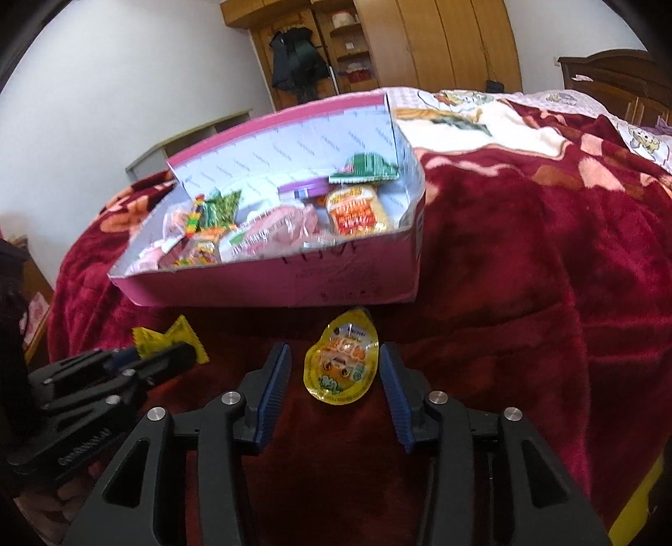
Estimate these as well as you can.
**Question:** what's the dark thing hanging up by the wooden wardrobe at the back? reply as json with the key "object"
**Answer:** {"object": "dark piece of clothing, like a jacket"}

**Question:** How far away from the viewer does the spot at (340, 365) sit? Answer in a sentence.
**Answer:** The spot at (340, 365) appears at a camera distance of 0.121 m.

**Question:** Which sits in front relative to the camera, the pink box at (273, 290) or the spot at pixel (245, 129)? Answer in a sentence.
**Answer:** Of the pink box at (273, 290) and the spot at pixel (245, 129), the camera is closer to the pink box at (273, 290).

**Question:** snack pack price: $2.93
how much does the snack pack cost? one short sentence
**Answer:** the snack pack costs $2.93.

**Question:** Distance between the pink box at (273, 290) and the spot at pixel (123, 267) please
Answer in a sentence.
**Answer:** The distance from the pink box at (273, 290) to the spot at pixel (123, 267) is 0.194 m.

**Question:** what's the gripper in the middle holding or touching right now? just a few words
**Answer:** nothing clearly gripped; jaws are open around a yellow packet

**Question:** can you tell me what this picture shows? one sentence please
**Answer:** a robot gripper's open jaws reach toward a small yellow packet on a dark red blanket, with an open pink box of snacks behind it and wooden wardrobes in the background.

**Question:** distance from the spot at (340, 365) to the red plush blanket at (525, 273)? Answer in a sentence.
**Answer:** The spot at (340, 365) and the red plush blanket at (525, 273) sit about 0.113 m from each other.

